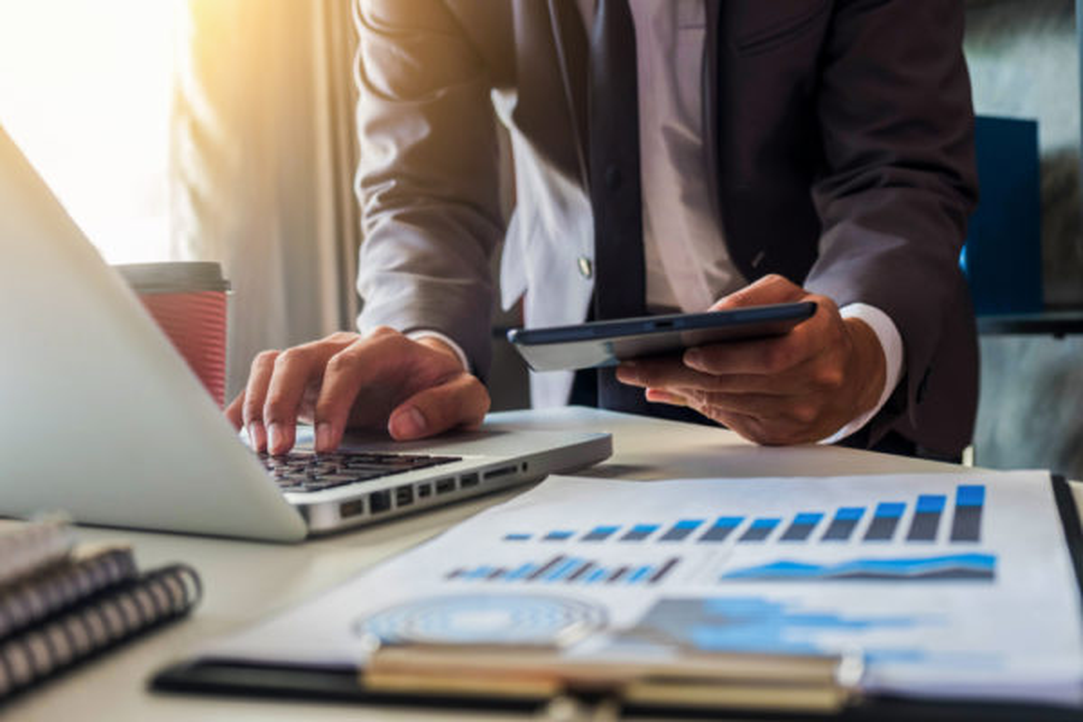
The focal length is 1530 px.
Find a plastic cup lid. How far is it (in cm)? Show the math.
Pixel: (174, 277)
Edge pixels: (114, 268), (228, 282)
Size in pixels = √((228 − 114)² + (282 − 268)²) = 115 px
Actual size ≈ 7.5 cm
Depth = focal length × actual size / size in pixels = 1530 × 7.5 / 115 = 99.8 cm
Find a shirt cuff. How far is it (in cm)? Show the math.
Pixel: (890, 360)
Edge pixels: (863, 426), (883, 313)
Size in pixels = √((883 − 863)² + (426 − 313)²) = 115 px
Actual size ≈ 8.8 cm
Depth = focal length × actual size / size in pixels = 1530 × 8.8 / 115 = 117.1 cm
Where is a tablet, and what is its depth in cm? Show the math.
Pixel: (648, 334)
Edge pixels: (518, 349), (814, 309)
Size in pixels = √((814 − 518)² + (349 − 309)²) = 299 px
Actual size ≈ 17.1 cm
Depth = focal length × actual size / size in pixels = 1530 × 17.1 / 299 = 87.5 cm
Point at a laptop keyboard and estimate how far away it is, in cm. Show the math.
Pixel: (342, 468)
Edge pixels: (269, 472), (461, 459)
Size in pixels = √((461 − 269)² + (472 − 459)²) = 192 px
Actual size ≈ 11.2 cm
Depth = focal length × actual size / size in pixels = 1530 × 11.2 / 192 = 89.2 cm
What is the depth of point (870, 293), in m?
1.186
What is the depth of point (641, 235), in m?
1.442
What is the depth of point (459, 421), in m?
1.106
